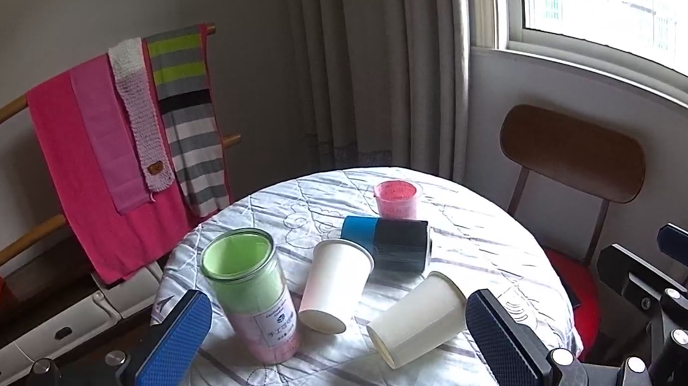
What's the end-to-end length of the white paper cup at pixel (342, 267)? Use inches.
Maybe 4.0 in.
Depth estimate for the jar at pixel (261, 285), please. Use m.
I'd estimate 0.233 m.
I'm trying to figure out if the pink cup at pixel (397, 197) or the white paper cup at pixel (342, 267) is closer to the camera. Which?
The white paper cup is nearer the lens.
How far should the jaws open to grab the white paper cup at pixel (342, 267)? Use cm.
Around 5.9 cm across.
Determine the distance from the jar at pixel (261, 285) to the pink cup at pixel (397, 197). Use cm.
That's roughly 25.3 cm.
